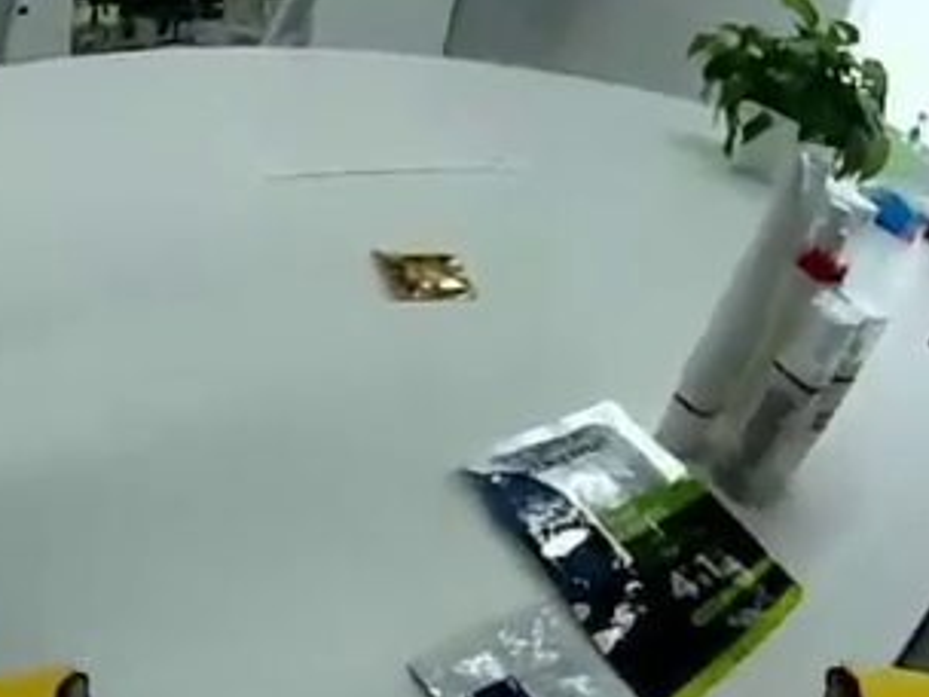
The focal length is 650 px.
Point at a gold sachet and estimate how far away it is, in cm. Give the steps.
Location: (423, 276)
Endpoints: (379, 274), (468, 278)
Size in the image = √((468 - 379)² + (278 - 274)²) = 89 px
Physical size ≈ 6.4 cm
Distance from the camera = focal length · physical size / size in the image = 650 · 6.4 / 89 = 46.7 cm
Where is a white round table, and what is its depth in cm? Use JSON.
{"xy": [77, 386], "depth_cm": 29.6}
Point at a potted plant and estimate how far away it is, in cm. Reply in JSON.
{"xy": [802, 93], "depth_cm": 85.1}
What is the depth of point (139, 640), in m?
0.207
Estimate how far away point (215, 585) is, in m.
0.233
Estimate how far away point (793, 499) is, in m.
0.349
